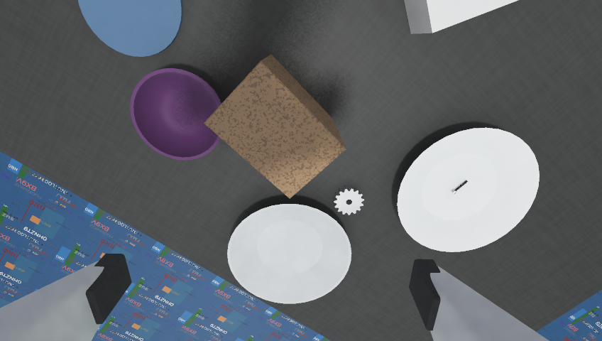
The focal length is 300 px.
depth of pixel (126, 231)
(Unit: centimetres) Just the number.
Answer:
127.7
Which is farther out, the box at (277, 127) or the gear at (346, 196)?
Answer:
gear
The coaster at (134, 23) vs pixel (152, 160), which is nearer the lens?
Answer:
coaster at (134, 23)
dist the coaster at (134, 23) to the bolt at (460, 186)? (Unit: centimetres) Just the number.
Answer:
36.1
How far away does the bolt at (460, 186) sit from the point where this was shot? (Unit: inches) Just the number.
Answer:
13.2
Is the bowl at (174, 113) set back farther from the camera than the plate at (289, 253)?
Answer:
No
